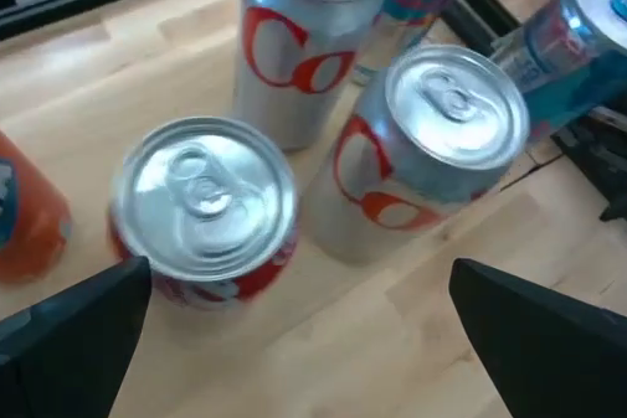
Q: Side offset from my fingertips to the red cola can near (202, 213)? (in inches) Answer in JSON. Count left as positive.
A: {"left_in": 1.2}
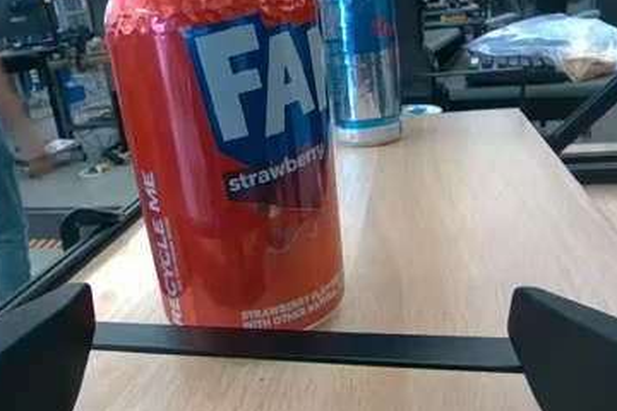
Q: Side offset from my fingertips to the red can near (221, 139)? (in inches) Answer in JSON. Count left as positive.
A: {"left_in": 0.8}
